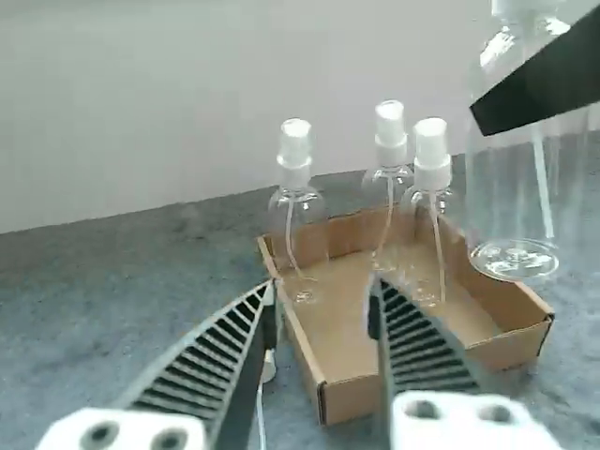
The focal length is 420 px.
The point at (193, 246) from the plain pale wall at pixel (187, 93), distance? Answer in a sentence.
=> Going straight from the point at (193, 246) to the plain pale wall at pixel (187, 93) covers 15.1cm.
The point at (277, 170) from the point at (576, 106), distance? Answer in a sentence.
=> Going straight from the point at (277, 170) to the point at (576, 106) covers 38.7cm.
The point at (459, 47) from the point at (517, 172), distance? Answer in a sentence.
=> Going straight from the point at (459, 47) to the point at (517, 172) covers 35.6cm.
The point at (114, 57) from the point at (512, 386), distance? Answer in a sentence.
=> Going straight from the point at (114, 57) to the point at (512, 386) covers 41.2cm.
Work out how much farther the point at (114, 57) lies from the camera than the point at (576, 106) does. Answer in a sentence.
=> From the camera, the point at (114, 57) is more distant than the point at (576, 106) by 27.2cm.
In this image, which is closer: the plain pale wall at pixel (187, 93) or the point at (517, 172)? Answer in a sentence.
=> Of the plain pale wall at pixel (187, 93) and the point at (517, 172), the lower depth value goes to the point at (517, 172).
Has the point at (277, 170) got more than 30cm of space between it and the camera?
=> Yes.
